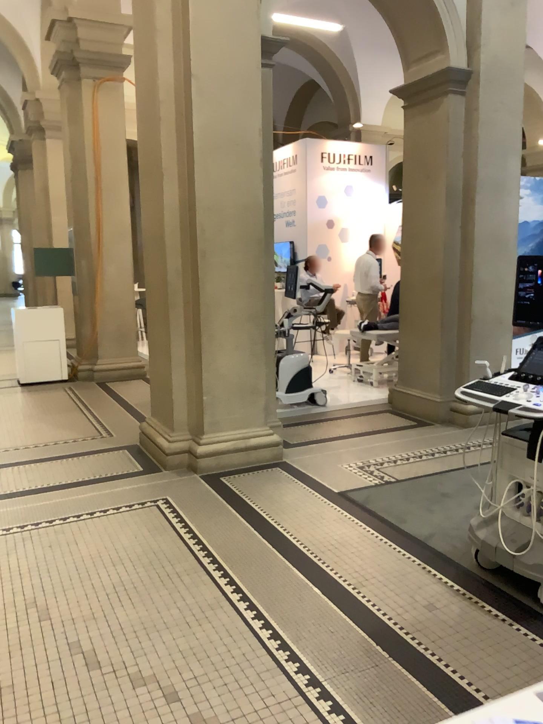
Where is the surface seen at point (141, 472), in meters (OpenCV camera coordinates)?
(-0.97, 0.83, 4.49)

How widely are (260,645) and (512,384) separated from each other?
158 centimetres

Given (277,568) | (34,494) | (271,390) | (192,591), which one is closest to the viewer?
(192,591)

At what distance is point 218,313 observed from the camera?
4500mm

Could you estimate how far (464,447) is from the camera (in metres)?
4.94

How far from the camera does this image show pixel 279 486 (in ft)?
13.7

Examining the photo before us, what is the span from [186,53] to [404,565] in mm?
3567

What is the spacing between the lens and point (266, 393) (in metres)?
4.77

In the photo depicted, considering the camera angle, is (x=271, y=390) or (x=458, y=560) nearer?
(x=458, y=560)

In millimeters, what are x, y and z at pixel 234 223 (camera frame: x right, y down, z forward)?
(-279, -1004, 4453)

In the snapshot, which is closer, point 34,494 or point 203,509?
point 203,509

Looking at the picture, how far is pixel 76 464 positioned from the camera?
15.2 ft

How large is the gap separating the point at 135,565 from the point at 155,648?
2.34 feet

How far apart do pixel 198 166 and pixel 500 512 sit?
9.77 ft

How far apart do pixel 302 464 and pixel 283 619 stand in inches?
79.3

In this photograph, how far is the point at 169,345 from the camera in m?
4.74

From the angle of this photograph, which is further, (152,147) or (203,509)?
(152,147)

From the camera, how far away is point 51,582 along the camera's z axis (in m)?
2.97

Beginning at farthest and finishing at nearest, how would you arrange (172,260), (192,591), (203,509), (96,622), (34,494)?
(172,260)
(34,494)
(203,509)
(192,591)
(96,622)

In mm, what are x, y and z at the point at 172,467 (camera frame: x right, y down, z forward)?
(-758, 808, 4578)

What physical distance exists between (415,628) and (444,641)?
13cm

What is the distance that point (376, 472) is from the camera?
14.5ft

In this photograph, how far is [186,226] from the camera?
433 centimetres
